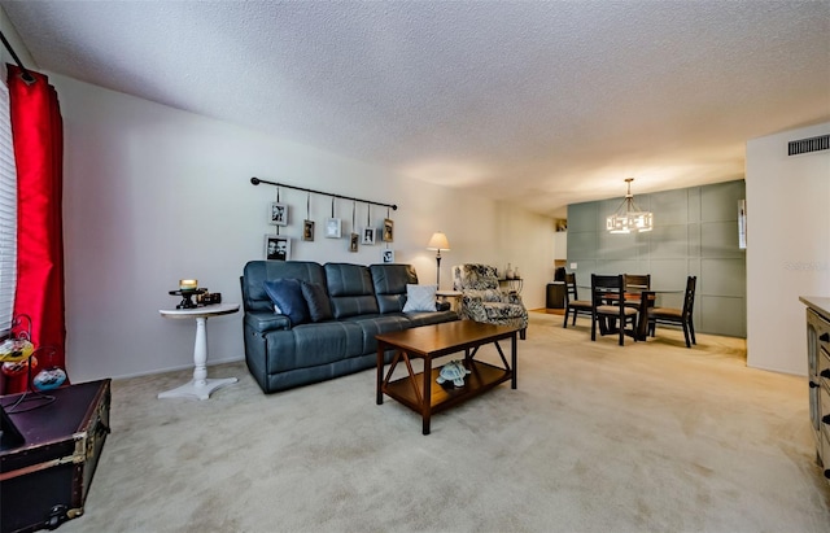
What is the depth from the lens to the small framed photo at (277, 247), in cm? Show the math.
Edges: (264, 247), (290, 247)
Physical span parallel to the image plane ~ 29.8 cm
Span in pixels = 290 - 264 = 26 px
Focal length ~ 310 px
Distance = focal length * physical span / span in pixels = 310 * 29.8 / 26 = 355.3 cm
